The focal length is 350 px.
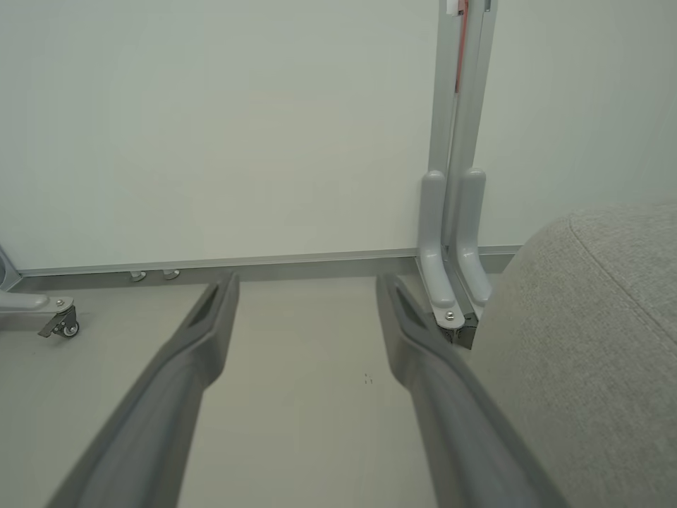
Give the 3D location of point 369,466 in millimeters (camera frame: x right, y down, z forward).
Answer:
(39, 270, 447)

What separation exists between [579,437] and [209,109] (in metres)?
0.600

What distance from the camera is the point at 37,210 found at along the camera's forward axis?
64.2 cm

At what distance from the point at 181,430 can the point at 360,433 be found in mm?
469

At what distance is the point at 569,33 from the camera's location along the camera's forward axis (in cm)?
51.1

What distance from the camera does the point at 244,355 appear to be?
0.599 meters

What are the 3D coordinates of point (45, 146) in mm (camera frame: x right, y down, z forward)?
(-546, -202, 572)

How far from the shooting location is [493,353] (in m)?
0.330

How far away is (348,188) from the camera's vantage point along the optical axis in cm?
63.7

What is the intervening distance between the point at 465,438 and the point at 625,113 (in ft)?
2.283

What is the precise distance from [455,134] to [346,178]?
188 millimetres

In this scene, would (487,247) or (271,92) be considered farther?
(487,247)

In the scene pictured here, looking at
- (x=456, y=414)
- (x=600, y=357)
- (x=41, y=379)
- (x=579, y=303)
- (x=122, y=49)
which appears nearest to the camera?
(x=456, y=414)

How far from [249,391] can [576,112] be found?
66.8 centimetres

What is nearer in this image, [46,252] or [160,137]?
[160,137]

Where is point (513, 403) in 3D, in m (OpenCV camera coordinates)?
(0.132, 0.114, 0.280)

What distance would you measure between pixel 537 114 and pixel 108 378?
84.0 centimetres

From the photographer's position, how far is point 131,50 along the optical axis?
1.637 feet

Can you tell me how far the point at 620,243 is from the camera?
0.248 m

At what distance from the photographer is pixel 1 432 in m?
0.484

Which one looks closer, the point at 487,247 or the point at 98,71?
the point at 98,71

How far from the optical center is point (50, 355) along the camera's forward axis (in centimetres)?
61.4

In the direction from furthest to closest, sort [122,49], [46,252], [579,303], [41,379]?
[46,252] > [41,379] > [122,49] > [579,303]
